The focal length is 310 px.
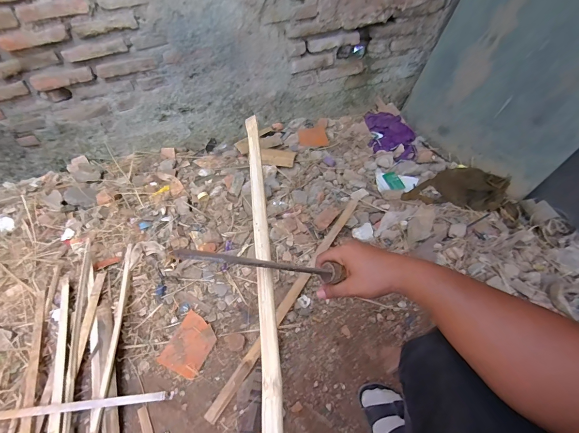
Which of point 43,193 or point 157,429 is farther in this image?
point 43,193

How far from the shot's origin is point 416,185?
117.5 cm

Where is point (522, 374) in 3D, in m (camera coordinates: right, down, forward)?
(0.239, 0.163, 0.314)

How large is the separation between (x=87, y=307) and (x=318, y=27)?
1283 millimetres

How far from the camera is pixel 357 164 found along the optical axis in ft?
4.211

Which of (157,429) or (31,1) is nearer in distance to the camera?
(157,429)

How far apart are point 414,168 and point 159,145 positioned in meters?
1.111

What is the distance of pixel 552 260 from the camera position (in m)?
0.908

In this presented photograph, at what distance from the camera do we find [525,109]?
1.054 m

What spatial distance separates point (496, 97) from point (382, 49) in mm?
539

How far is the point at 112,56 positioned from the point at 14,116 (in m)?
0.459

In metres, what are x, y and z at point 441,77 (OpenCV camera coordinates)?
(0.624, -0.571, 1.254)

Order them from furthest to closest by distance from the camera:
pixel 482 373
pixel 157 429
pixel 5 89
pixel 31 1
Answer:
pixel 5 89 → pixel 31 1 → pixel 157 429 → pixel 482 373

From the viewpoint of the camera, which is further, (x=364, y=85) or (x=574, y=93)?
(x=364, y=85)

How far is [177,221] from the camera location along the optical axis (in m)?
1.074

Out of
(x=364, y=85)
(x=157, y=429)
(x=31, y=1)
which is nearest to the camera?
(x=157, y=429)

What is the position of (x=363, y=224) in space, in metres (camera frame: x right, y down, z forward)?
(0.262, 0.030, 1.086)

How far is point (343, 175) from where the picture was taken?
1.207 metres

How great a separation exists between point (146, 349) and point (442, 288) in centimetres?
80.4

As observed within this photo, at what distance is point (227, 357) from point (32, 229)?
87.3cm

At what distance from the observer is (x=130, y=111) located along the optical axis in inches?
50.10

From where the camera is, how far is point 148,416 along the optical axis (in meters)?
0.735

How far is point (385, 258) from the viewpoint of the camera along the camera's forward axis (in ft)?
1.340
